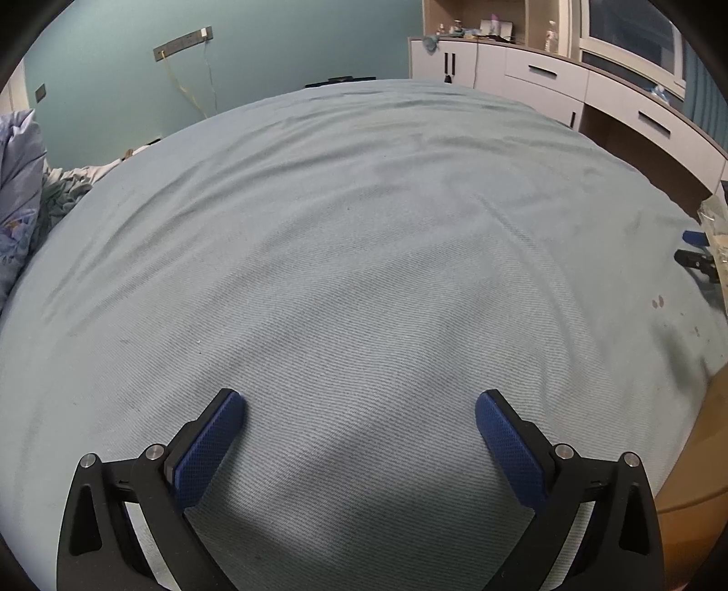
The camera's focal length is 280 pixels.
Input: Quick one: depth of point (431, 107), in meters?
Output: 0.401 m
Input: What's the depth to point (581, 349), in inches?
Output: 4.3 in
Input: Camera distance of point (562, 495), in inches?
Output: 1.7 in
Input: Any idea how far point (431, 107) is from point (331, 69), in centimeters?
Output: 150.1 cm
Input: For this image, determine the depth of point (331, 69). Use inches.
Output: 51.0 in
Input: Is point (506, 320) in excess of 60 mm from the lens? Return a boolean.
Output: true
